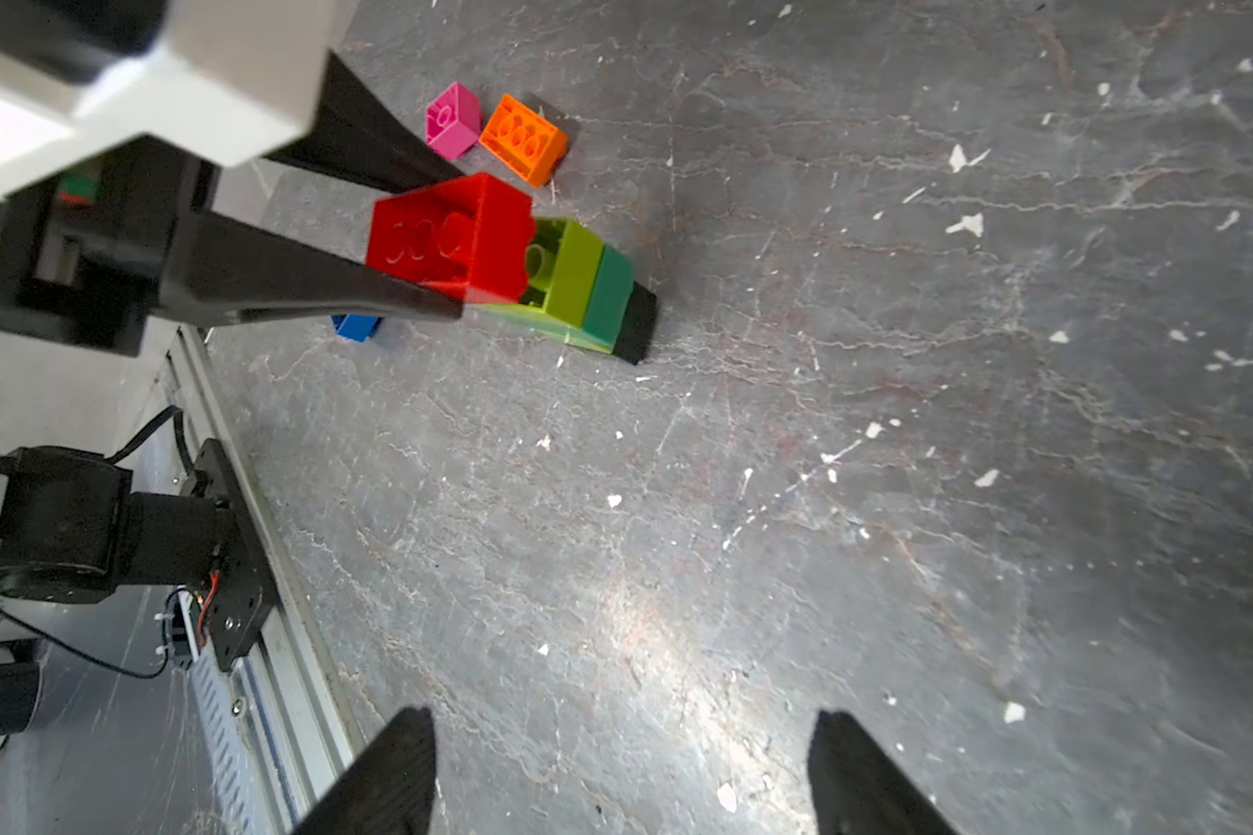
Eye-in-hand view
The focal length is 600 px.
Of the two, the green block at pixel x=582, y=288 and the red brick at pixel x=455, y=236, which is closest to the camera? The red brick.
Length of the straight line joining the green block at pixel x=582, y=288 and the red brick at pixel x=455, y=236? 5.1 cm.
